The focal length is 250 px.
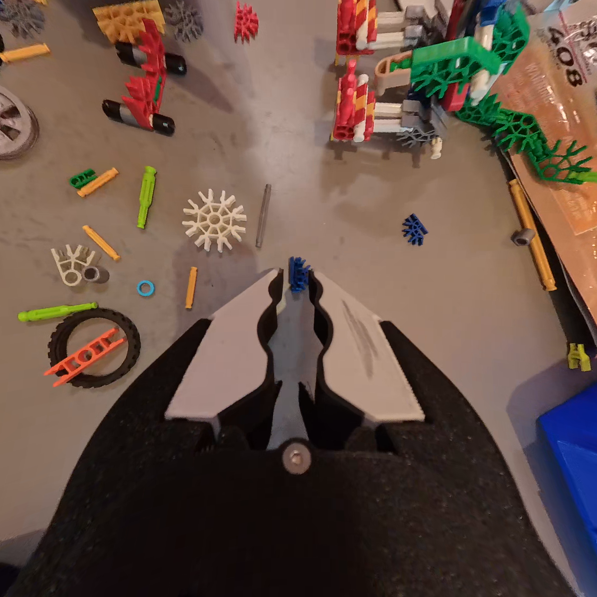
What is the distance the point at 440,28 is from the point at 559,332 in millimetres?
220

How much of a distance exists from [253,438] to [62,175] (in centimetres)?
19.6

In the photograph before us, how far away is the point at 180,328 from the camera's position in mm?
155

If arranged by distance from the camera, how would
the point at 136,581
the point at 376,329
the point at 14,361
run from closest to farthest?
the point at 136,581 < the point at 376,329 < the point at 14,361

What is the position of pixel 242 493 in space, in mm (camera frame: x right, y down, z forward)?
(-10, 36, 46)

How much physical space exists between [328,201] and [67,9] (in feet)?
0.64

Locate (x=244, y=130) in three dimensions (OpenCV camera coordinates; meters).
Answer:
(-0.036, -0.110, 0.164)

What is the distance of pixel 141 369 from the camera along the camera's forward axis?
15.1 centimetres

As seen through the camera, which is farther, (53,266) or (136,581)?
(53,266)

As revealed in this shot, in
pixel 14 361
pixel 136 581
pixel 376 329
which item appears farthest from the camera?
pixel 14 361

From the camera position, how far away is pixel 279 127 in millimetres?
168

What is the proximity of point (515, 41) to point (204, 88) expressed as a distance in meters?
0.17

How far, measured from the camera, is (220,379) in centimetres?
7.2

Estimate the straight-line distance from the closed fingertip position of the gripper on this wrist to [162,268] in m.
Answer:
0.09

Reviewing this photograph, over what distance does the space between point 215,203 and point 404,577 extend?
0.17 metres

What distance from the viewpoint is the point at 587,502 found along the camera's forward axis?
15.2 centimetres

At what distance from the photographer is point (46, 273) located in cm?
14.6

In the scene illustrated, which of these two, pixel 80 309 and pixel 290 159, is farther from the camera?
pixel 290 159

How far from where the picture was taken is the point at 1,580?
0.442 ft

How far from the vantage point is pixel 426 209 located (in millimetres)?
180

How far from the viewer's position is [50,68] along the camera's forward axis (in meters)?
0.15

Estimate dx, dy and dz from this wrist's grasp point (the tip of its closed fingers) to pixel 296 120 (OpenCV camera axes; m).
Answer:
(-0.002, -0.105, 0.017)

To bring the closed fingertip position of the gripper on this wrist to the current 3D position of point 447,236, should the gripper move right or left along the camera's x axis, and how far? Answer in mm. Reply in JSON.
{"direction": "right", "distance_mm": 107}

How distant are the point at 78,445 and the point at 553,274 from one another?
33.9 centimetres

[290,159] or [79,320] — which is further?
[290,159]

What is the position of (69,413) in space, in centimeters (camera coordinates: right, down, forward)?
(-13.2, 6.6, 14.5)

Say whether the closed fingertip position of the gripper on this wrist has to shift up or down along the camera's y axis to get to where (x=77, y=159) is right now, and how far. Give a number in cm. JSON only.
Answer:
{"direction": "up", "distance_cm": 6.9}
